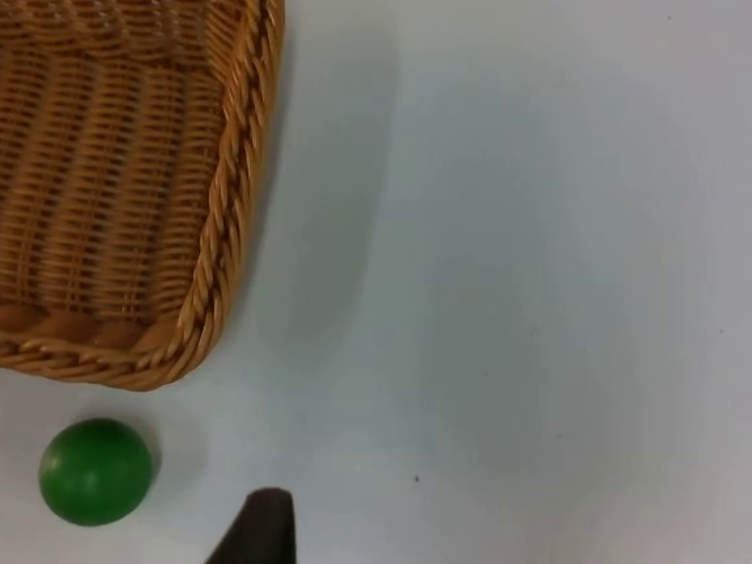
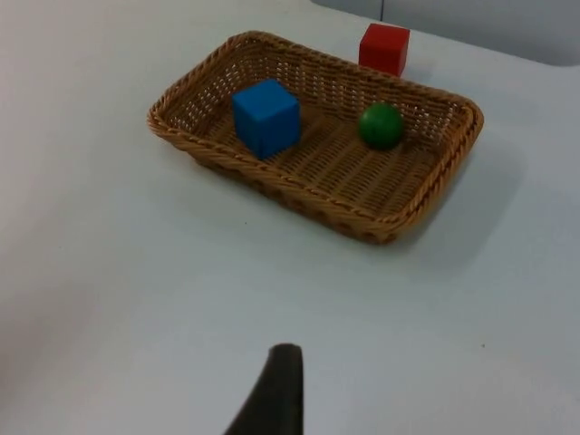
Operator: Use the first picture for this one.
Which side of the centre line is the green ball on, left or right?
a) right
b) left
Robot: b)
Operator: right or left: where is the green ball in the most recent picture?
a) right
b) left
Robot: a)
